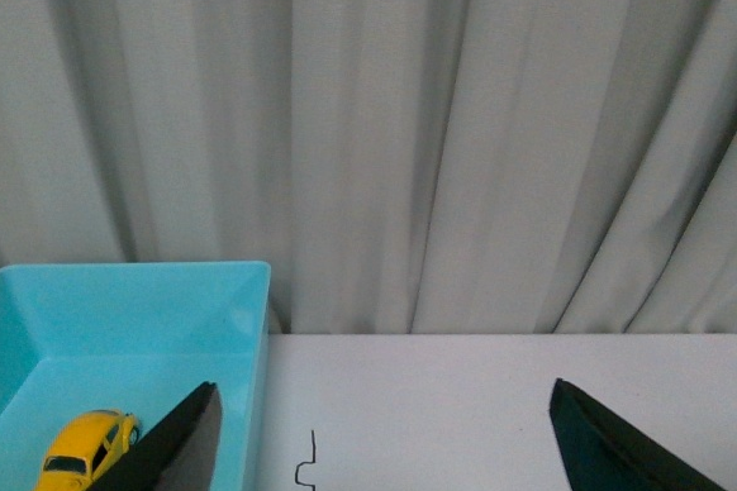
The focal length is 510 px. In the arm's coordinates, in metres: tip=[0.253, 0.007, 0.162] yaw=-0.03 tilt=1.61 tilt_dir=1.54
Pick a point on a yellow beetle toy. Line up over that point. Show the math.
Yellow beetle toy: at (74, 468)
Spot straight below the gripper: below the picture
Gap right in the picture ≈ -0.177 m
Gap up in the picture ≈ 0.161 m
Picture right, in the arm's axes = (cos(yaw), sin(yaw)) = (cos(-0.03), sin(-0.03)) = (1.000, -0.030)
Picture up, in the arm's axes = (-sin(yaw), cos(yaw)) = (0.030, 1.000)
Move = gap right × picture right + gap up × picture up = -0.177 × (1.000, -0.030) + 0.161 × (0.030, 1.000) = (-0.172, 0.166) m
New position = tip + move = (0.253, 0.007) + (-0.172, 0.166) = (0.081, 0.173) m
Length of the move = √((-0.172)² + 0.166²) = 0.239 m
Lined up before moving (within 0.02 m)? 0.239 ≥ 0.02, so no
